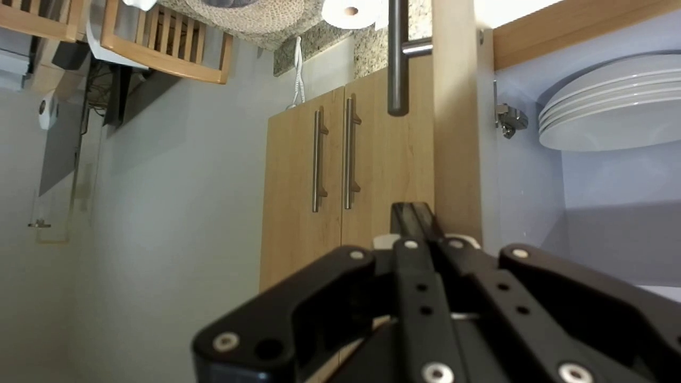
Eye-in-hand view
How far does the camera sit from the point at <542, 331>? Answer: 8.0 cm
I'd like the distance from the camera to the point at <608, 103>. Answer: 47.4 cm
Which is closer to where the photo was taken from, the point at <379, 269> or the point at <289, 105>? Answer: the point at <379, 269>
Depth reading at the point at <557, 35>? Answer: 49.3 cm
